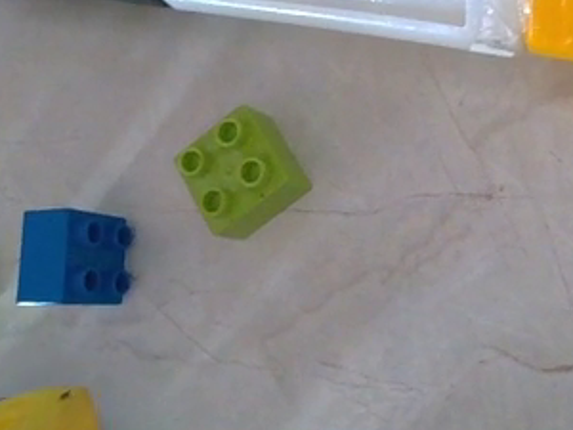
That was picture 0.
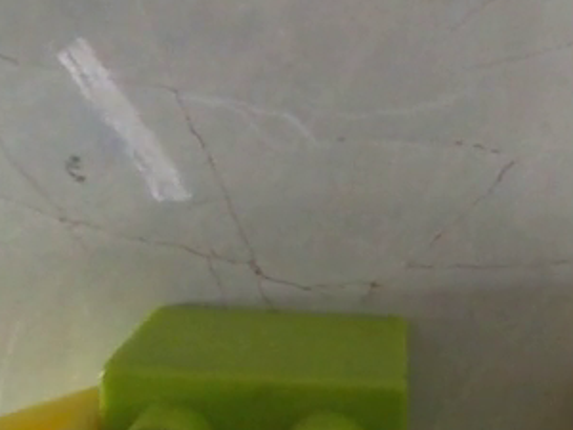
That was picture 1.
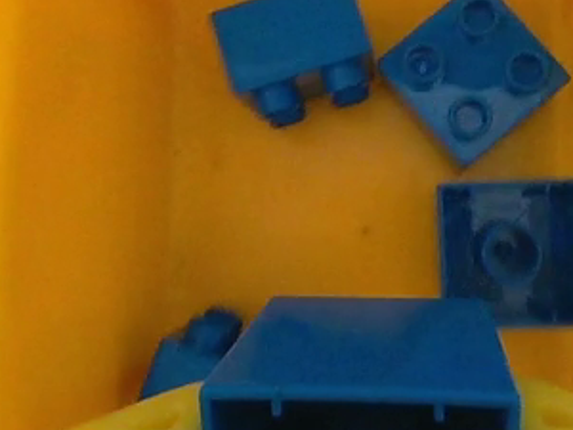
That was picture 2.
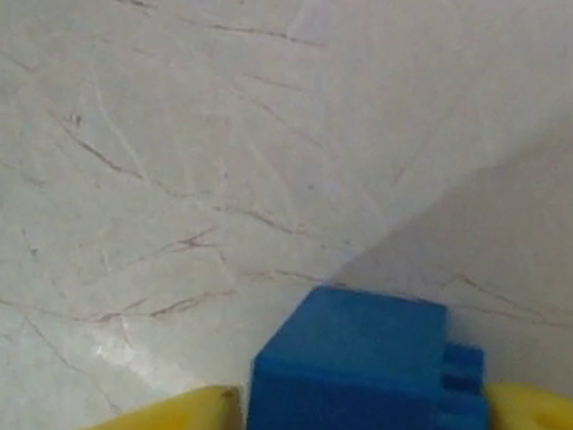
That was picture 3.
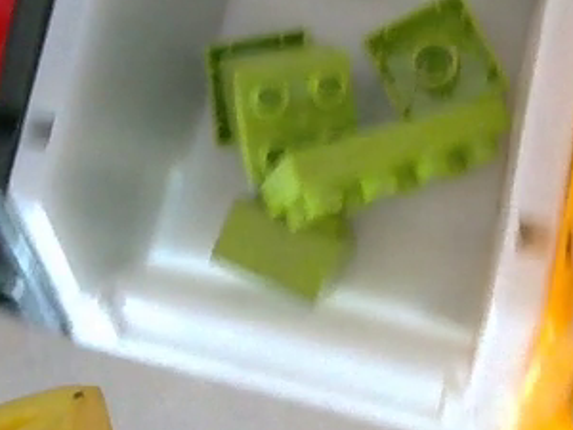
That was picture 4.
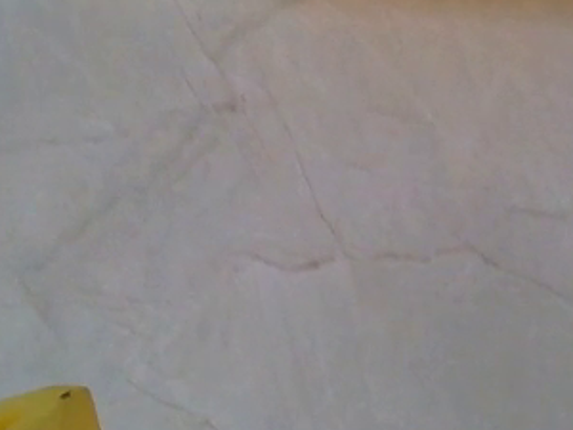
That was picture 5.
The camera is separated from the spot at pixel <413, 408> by 21 cm.
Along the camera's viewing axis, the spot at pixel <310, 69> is 22 cm out.
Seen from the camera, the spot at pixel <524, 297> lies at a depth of 21 cm.
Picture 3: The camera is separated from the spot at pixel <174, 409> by 9 cm.
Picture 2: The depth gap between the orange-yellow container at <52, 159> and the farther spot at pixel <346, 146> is 5 cm.
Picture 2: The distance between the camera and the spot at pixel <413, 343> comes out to 8 cm.
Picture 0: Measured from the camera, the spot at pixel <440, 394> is 23 cm away.
